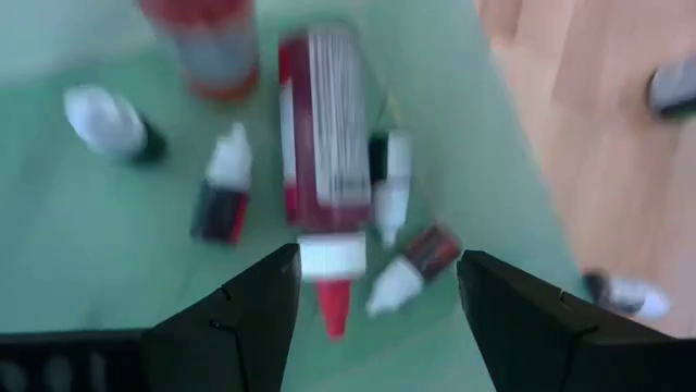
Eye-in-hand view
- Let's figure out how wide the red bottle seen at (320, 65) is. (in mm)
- 33 millimetres
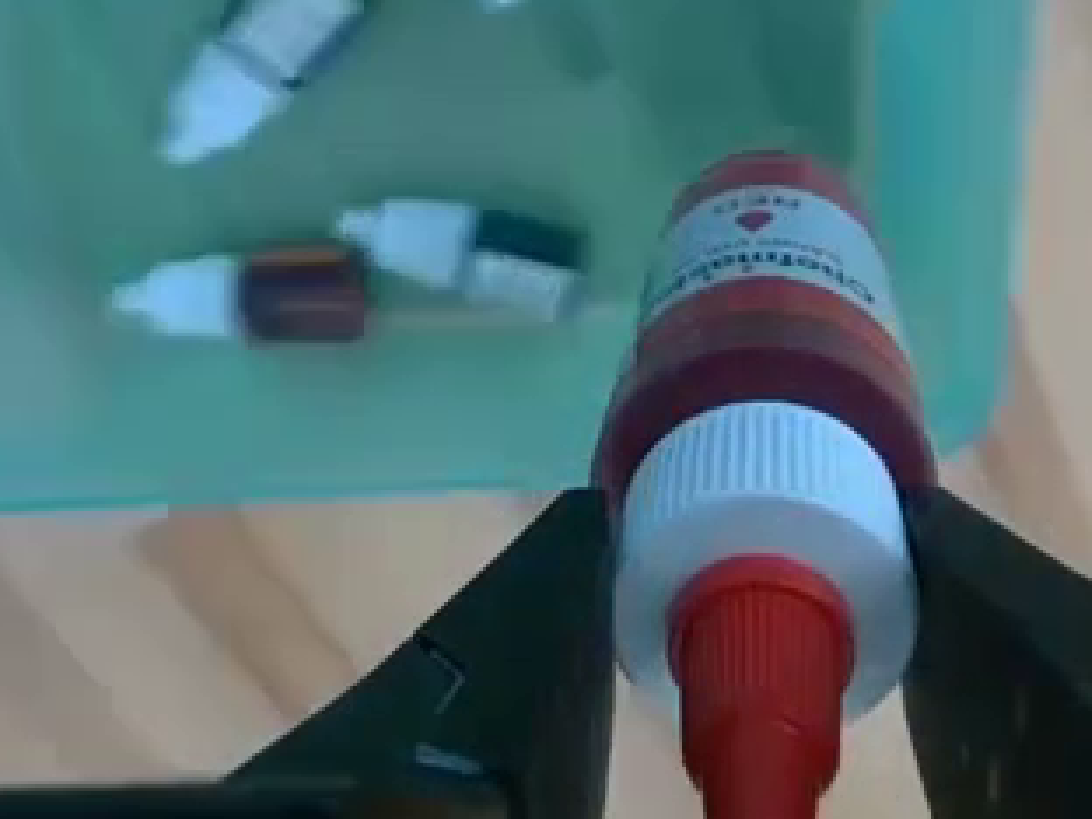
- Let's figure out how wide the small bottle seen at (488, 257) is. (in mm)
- 17 millimetres
